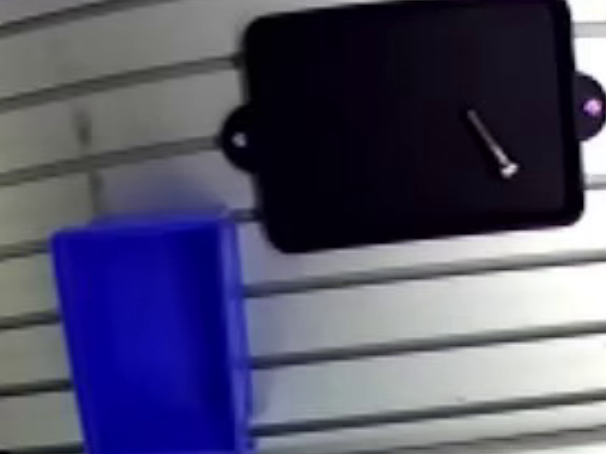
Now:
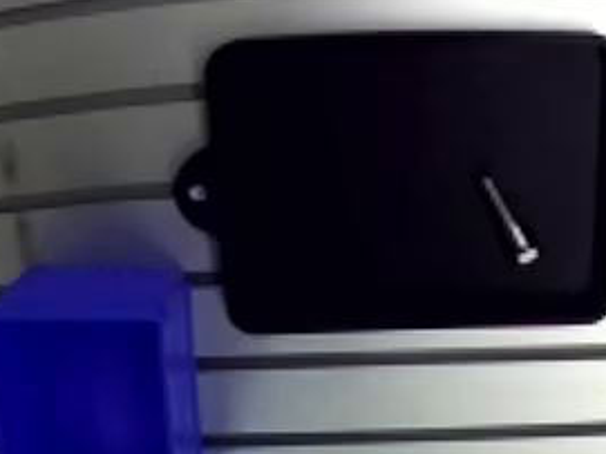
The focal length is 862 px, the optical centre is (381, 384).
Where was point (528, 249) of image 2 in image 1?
[509, 164]
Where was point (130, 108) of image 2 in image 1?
[183, 77]
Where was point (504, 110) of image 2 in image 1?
[479, 57]
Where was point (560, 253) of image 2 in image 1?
[535, 168]
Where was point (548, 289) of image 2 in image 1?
[529, 201]
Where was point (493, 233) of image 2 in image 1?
[478, 155]
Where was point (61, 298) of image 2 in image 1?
[132, 222]
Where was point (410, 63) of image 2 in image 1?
[402, 26]
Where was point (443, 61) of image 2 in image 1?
[428, 22]
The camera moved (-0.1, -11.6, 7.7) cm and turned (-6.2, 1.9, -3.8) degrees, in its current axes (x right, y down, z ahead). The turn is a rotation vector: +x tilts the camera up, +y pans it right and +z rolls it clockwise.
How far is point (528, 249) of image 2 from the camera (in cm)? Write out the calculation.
Same point in image 1: (509, 164)
Lens distortion: too large to triangulate
Depth ~ 41.8 cm
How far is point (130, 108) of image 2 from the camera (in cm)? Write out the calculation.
Same point in image 1: (183, 77)
Lens distortion: too large to triangulate
Depth ~ 40.1 cm
